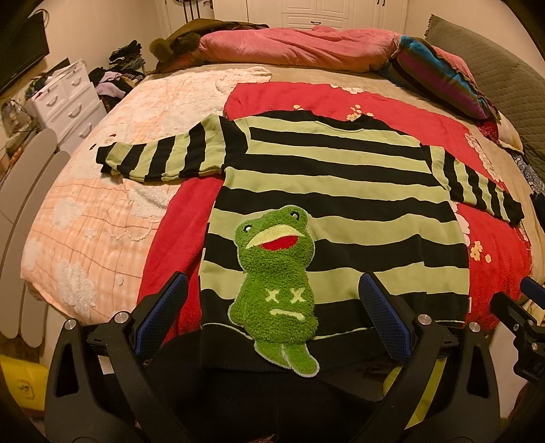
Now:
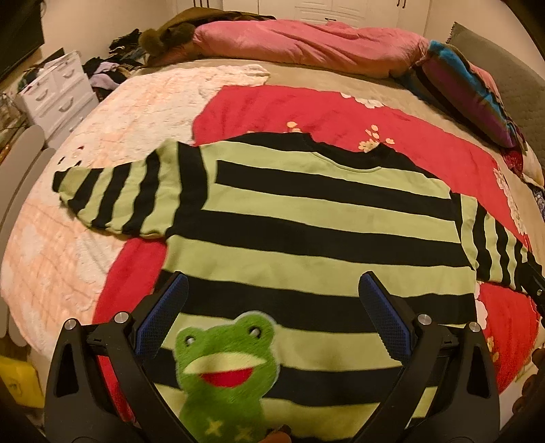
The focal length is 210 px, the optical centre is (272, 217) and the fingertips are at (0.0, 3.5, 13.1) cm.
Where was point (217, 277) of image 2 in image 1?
[261, 189]
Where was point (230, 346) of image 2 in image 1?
[279, 222]
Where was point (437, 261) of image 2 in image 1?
[413, 182]
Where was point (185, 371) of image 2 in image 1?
[246, 248]
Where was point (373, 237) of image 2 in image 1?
[363, 167]
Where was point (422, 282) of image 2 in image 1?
[402, 192]
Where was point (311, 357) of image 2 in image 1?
[335, 234]
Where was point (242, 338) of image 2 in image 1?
[287, 217]
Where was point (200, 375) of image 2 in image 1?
[259, 245]
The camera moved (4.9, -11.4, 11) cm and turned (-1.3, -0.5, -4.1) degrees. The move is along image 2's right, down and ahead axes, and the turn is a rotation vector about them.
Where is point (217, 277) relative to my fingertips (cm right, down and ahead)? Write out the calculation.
In image 1: (261, 189)
Lens distortion: small
With the camera's turn undone = (261, 189) rotated by (1.3, 0.5, 4.1) degrees = (265, 183)
Shift in y = 183 - 277 = -94 px
Pixels from centre = 183 - 217 = -34 px
Depth = (focal length × move down - pixels from centre × move ahead) / shift = (210 × (-11.4) - (-34) × 11) / (-94) = (-2394 - (-374)) / (-94) = -2020 / (-94) = 21.5 cm
Right of the camera ≈ -6.0 cm
Down from the camera ≈ 6.5 cm
From the fingertips = (right, down, depth) - fingertips = (-6.0, 6.5, 21.5) - (0.0, 3.5, 13.1) = (-6.0, 3.0, 8.4) cm
Would closing now pinch that exact spot? no
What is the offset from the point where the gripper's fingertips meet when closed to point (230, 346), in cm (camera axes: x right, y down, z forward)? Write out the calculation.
In image 1: (279, 222)
Lens distortion: too large to triangulate
Depth ≈ 16.1 cm
Right of the camera ≈ -3.8 cm
Down from the camera ≈ 11.6 cm
From the fingertips = (right, down, depth) - fingertips = (-3.8, 11.6, 16.1) - (0.0, 3.5, 13.1) = (-3.8, 8.1, 3.0) cm
Would closing now pinch that exact spot? no
